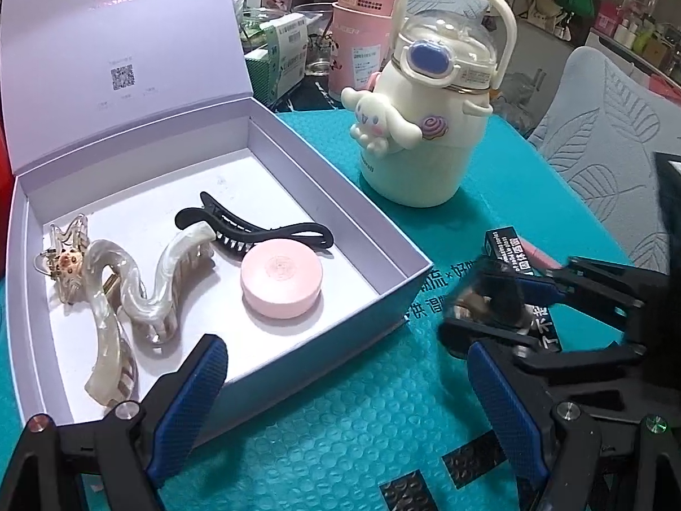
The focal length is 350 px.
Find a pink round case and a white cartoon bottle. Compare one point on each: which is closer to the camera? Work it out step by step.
Pink round case: at (281, 279), depth ≈ 19.8 cm
White cartoon bottle: at (420, 116), depth ≈ 22.5 cm
Comparison: 19.8 < 22.5
Closer to the camera: pink round case
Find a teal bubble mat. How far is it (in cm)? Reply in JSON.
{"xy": [346, 455], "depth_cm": 15.7}
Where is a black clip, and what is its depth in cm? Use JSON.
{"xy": [256, 228], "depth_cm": 22.7}
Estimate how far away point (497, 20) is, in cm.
166.6
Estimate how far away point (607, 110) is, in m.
0.390
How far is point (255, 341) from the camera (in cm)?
19.2
